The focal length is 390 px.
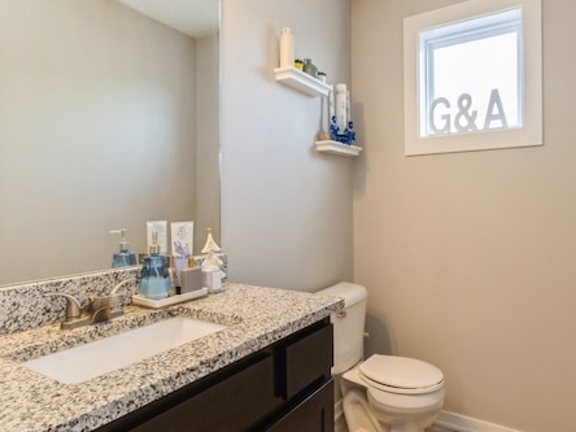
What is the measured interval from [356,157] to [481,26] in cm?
100

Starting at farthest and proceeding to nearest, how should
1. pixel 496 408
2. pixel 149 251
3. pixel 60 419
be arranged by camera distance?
pixel 496 408 → pixel 149 251 → pixel 60 419

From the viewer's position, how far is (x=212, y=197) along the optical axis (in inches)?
62.3

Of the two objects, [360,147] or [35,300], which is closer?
[35,300]

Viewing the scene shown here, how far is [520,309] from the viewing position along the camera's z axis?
193 cm

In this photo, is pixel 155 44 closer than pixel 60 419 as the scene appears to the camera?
No

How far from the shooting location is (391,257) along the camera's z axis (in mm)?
2352

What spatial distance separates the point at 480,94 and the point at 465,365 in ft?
4.98

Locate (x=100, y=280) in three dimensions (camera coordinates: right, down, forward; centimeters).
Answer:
(-55, 19, 122)

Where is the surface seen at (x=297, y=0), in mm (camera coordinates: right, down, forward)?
(59, -1086, 2023)

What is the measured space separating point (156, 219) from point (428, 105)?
1.68 m

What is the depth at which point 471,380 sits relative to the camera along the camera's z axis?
2075 mm

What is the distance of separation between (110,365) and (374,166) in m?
1.82

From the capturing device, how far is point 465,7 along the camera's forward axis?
2.08 m

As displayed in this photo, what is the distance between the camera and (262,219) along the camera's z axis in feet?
5.93

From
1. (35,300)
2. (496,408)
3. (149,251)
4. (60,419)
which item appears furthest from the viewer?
(496,408)

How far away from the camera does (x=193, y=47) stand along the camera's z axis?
1536 mm

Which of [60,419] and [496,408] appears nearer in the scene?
[60,419]

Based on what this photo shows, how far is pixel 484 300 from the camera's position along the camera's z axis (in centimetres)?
203

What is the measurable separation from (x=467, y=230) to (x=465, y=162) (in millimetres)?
370

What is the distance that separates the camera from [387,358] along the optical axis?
2.03 m

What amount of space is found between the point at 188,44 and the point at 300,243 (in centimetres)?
103

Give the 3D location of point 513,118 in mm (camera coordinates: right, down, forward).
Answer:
(1203, -517, 2006)
